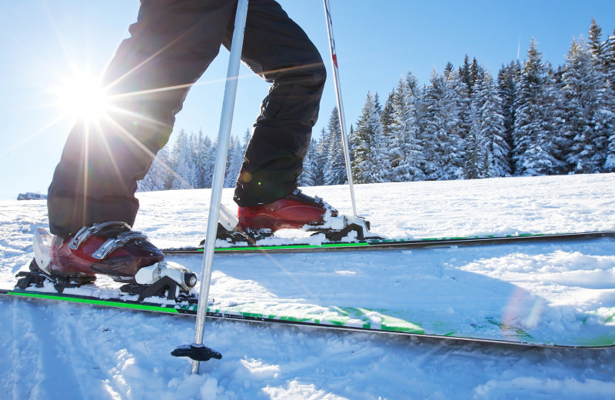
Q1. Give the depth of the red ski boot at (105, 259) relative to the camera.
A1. 0.749 metres.

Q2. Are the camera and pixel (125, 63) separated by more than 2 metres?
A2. No.

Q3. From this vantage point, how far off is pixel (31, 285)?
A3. 0.809 metres.

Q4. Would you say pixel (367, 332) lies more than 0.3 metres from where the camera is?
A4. Yes.

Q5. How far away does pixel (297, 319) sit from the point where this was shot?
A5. 0.608 metres.

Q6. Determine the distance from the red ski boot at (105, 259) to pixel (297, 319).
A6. 0.410 metres.

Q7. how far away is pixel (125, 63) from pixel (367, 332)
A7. 0.694 metres.

